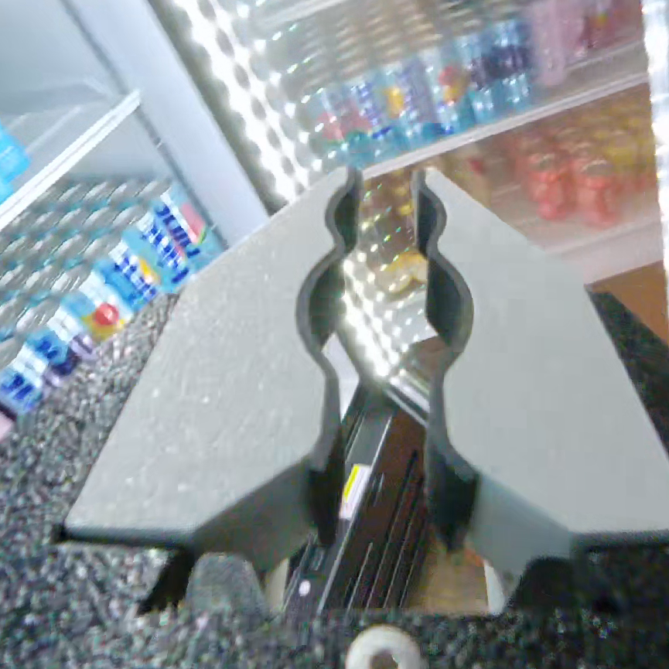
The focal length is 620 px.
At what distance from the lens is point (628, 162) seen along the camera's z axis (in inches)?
31.24

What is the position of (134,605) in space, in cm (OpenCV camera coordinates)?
(-1.8, 2.4, 6.4)

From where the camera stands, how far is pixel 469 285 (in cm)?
9.7

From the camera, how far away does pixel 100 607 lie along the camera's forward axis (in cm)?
6.4

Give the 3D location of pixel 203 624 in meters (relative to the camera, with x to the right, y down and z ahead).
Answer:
(-0.011, 0.024, 0.059)

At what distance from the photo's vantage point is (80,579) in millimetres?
67

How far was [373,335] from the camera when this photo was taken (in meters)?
1.08

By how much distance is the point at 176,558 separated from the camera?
68 millimetres

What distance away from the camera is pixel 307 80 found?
805mm

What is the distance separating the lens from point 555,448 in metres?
0.07

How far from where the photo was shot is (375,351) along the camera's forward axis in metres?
1.08
